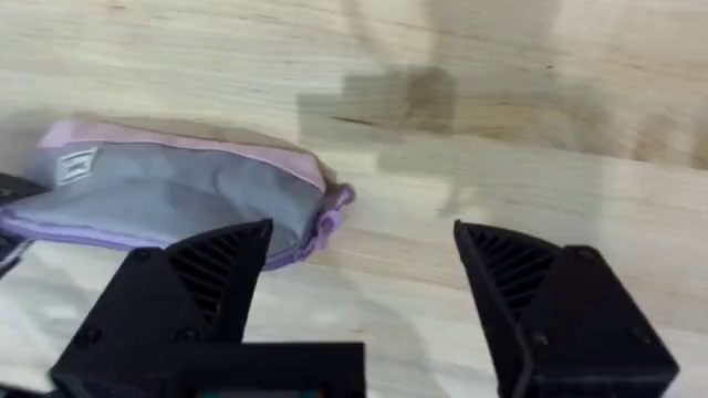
Query: Please verify whether the lens is less than 21 cm from the spot at (418, 132).
Result: No.
Query: Where along the depth axis is the spot at (107, 39), counting from the camera?
Result: 28.3 cm.
Query: Is the spot at (457, 184) farther from the camera than the spot at (70, 262), or is it the other way around?
Result: The spot at (70, 262).
